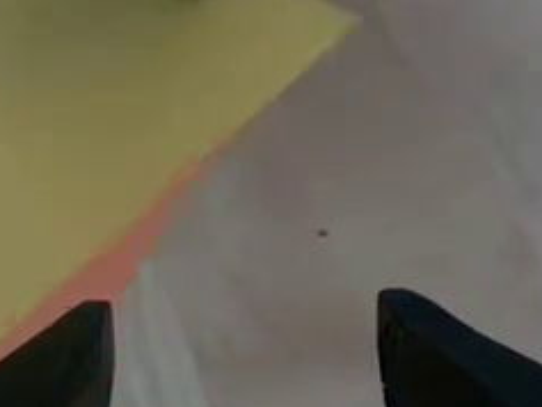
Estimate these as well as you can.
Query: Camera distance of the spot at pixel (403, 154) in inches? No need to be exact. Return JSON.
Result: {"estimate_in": 8}
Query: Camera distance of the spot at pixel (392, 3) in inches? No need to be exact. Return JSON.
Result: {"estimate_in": 9}
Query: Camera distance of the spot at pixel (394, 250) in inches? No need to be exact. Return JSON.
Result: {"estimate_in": 8}
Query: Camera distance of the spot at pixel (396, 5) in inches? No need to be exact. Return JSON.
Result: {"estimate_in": 9}
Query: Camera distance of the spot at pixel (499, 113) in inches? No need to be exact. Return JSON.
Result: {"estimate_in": 8}
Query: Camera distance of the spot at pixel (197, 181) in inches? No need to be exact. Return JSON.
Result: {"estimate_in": 8}
